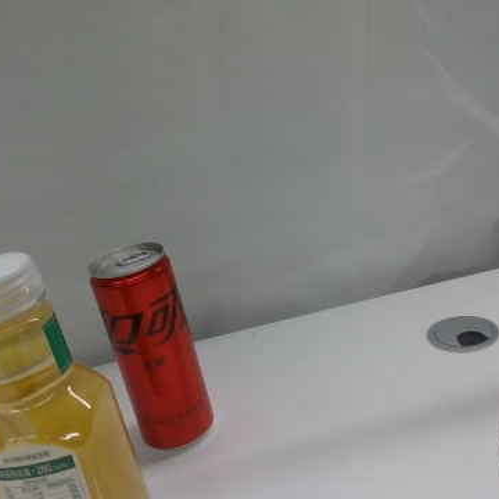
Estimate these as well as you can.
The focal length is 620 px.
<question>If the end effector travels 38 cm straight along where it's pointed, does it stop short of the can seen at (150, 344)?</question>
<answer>no</answer>
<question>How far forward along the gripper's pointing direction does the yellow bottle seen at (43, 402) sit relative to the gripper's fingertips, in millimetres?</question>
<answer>145</answer>
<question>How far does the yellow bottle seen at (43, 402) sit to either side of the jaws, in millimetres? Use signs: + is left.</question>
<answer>+91</answer>
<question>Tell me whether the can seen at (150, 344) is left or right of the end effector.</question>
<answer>left</answer>
